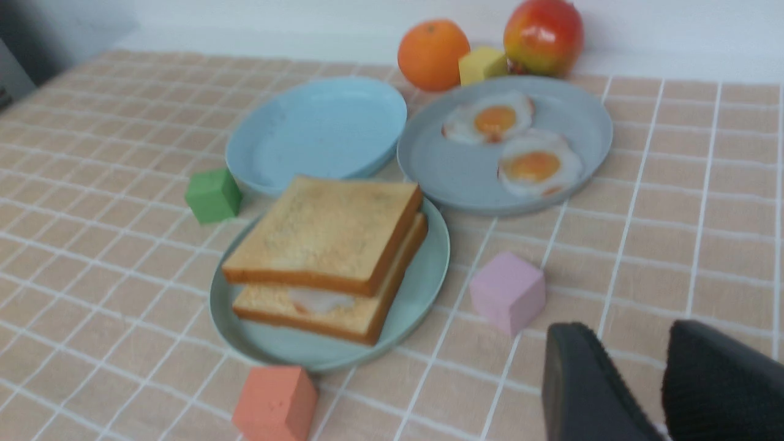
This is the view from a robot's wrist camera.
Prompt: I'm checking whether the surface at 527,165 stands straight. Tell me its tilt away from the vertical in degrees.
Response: 87

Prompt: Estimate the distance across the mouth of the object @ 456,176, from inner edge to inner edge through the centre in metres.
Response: 0.172

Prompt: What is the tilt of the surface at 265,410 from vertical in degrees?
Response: 89

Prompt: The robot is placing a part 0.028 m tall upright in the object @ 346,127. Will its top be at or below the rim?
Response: No

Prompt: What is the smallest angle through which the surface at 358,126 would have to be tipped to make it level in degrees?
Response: 1

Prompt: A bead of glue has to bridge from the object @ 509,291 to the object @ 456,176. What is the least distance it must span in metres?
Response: 0.063

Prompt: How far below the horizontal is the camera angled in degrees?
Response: 43

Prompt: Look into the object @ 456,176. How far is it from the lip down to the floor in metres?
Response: 0.017

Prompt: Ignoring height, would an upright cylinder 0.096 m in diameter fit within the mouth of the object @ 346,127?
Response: Yes

